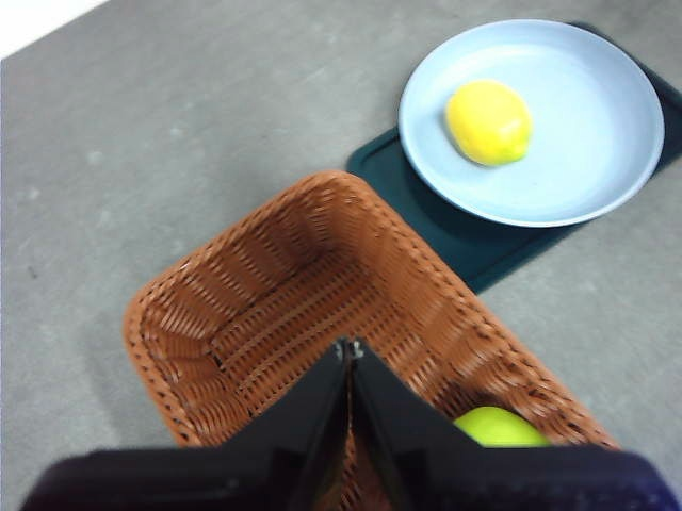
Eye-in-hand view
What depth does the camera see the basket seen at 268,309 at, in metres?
approximately 0.380m
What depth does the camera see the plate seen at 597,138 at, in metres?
approximately 0.409m
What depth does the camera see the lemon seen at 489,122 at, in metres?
approximately 0.377m
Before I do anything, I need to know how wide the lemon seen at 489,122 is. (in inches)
approximately 2.7in
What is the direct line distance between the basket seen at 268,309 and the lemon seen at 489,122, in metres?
approximately 0.226m
